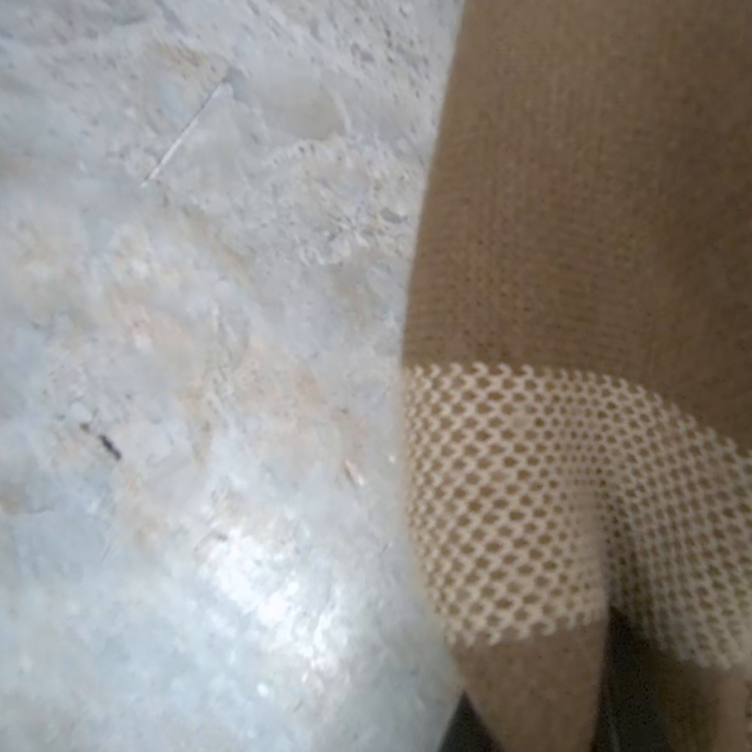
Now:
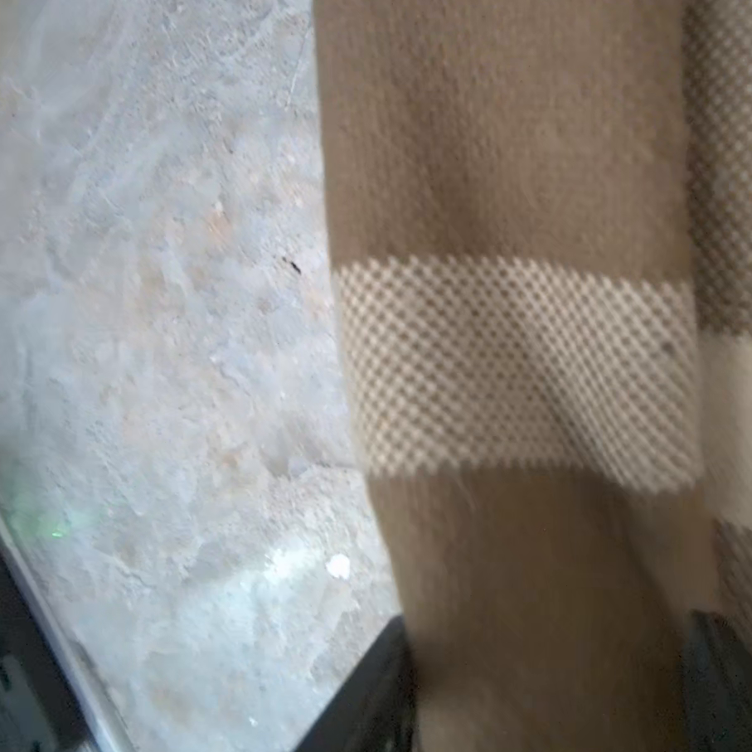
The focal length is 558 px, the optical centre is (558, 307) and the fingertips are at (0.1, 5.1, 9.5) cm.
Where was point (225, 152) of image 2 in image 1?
out of view
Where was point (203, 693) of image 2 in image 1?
out of view
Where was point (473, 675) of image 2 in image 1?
out of view
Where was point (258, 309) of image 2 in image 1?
out of view
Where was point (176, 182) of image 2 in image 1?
out of view
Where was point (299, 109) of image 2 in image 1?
[175, 196]
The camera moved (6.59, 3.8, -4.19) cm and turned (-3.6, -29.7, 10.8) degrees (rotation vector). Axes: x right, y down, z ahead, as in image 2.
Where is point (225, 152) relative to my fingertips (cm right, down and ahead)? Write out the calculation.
In image 1: out of view, so can't triangulate
Depth ~ 19.2 cm
Right of the camera ~ -11.5 cm
Down from the camera ~ -5.0 cm
Offset = (right, down, depth) - fingertips = (-11.5, -5.0, 19.2) - (0.1, 5.1, 9.5) = (-11.6, -10.1, 9.7) cm
Would closing now pinch that exact spot? no
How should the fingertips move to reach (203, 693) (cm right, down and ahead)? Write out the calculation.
In image 1: out of view, so can't triangulate
Depth ~ 19.7 cm
Right of the camera ~ -12.5 cm
Down from the camera ~ 12.7 cm
Offset = (right, down, depth) - fingertips = (-12.5, 12.7, 19.7) - (0.1, 5.1, 9.5) = (-12.6, 7.6, 10.2) cm
Would closing now pinch that exact spot? no
